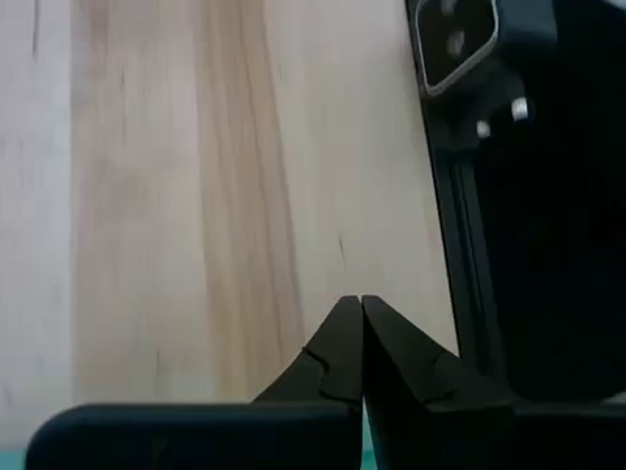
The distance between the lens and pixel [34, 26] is 153 millimeters.
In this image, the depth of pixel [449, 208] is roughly 177 millimeters.
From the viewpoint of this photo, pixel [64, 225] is 143 millimeters away.
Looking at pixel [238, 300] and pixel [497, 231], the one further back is pixel [497, 231].
